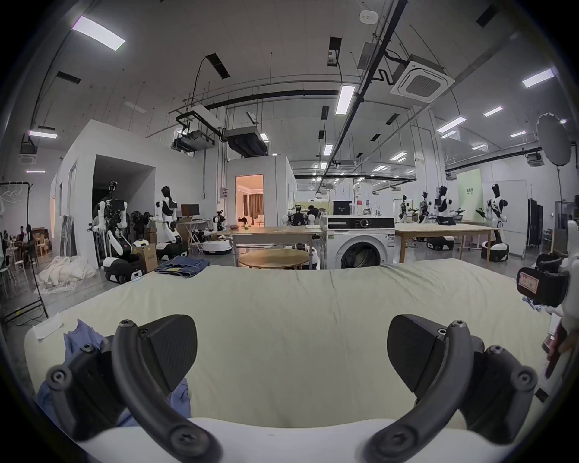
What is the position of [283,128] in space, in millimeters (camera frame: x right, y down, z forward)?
(-305, -5138, 7545)

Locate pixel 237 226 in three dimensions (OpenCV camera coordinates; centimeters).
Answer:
(-55.9, -5.5, 177.2)

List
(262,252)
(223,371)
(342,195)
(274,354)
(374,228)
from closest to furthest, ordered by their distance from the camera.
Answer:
(223,371) → (274,354) → (374,228) → (262,252) → (342,195)

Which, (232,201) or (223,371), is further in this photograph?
(232,201)

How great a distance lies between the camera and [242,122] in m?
6.571

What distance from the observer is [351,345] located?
0.328m

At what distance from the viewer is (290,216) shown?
2.786 m

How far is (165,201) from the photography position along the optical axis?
113.36 inches

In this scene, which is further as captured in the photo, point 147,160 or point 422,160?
point 422,160

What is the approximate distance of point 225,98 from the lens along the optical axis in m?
4.498

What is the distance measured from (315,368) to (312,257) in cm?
140.6

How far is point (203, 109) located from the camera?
293.4 centimetres

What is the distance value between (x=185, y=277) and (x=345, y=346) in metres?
0.773

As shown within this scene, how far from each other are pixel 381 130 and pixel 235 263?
9436mm

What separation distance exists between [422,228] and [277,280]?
56.66 inches

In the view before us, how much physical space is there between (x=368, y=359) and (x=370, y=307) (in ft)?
0.764

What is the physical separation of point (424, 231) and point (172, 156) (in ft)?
20.117

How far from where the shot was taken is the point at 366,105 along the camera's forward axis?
17.053 feet

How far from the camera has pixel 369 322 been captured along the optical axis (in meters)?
0.406

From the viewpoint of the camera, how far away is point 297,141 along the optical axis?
823.0cm

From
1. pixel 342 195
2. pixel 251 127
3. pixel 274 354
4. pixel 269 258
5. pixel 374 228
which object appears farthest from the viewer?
pixel 342 195

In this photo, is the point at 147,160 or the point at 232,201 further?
the point at 232,201

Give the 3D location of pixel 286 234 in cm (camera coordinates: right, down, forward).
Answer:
(-2.8, 1.7, 139.1)
